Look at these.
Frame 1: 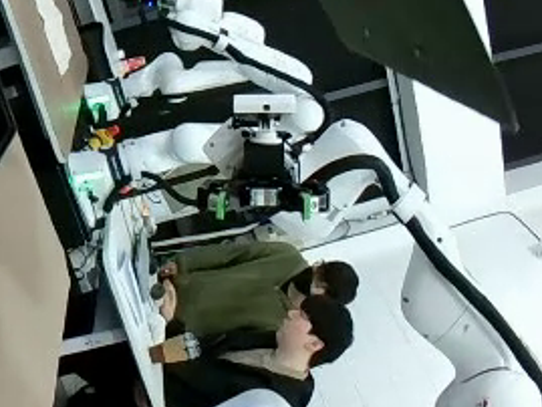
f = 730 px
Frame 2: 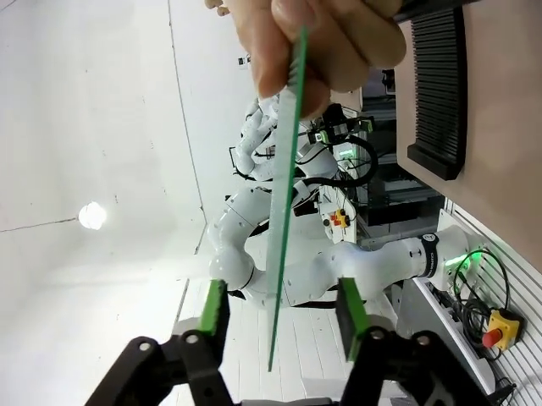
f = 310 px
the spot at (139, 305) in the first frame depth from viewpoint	2.30 m
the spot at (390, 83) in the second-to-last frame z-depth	5.04 m
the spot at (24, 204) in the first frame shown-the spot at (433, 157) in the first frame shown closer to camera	the spot at (24, 204) in the first frame shown
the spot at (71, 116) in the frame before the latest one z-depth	2.05 m
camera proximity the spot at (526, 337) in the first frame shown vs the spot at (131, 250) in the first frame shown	the spot at (131, 250) in the first frame shown
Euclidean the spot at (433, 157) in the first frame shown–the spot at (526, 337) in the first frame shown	1.51 m
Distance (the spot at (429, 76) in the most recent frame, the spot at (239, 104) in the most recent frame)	4.56 m
